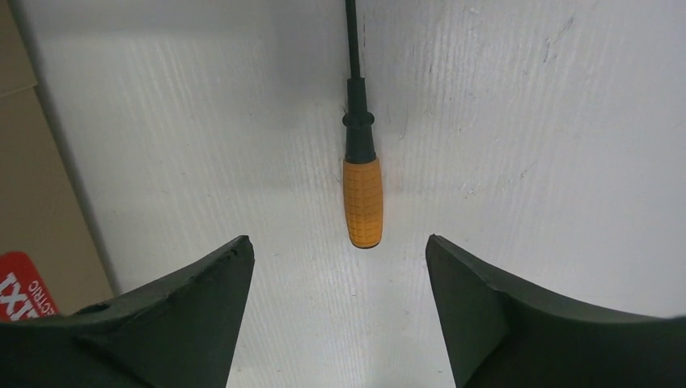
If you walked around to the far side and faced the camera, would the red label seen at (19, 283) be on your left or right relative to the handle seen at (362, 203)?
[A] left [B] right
B
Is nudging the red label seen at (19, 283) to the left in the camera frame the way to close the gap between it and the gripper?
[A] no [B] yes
A
